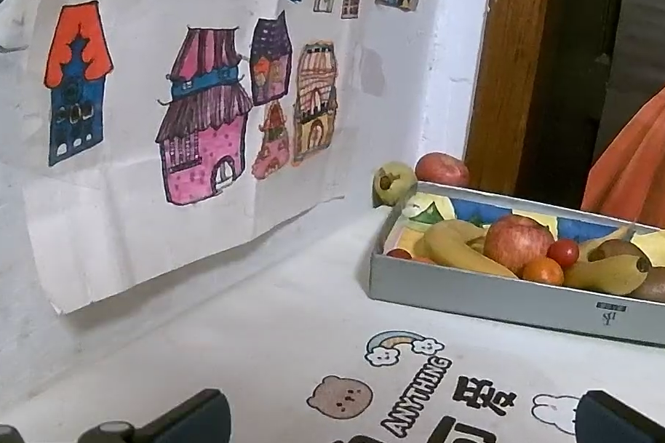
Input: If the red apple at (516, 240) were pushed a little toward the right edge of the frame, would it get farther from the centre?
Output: yes
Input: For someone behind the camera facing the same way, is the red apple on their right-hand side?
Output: yes
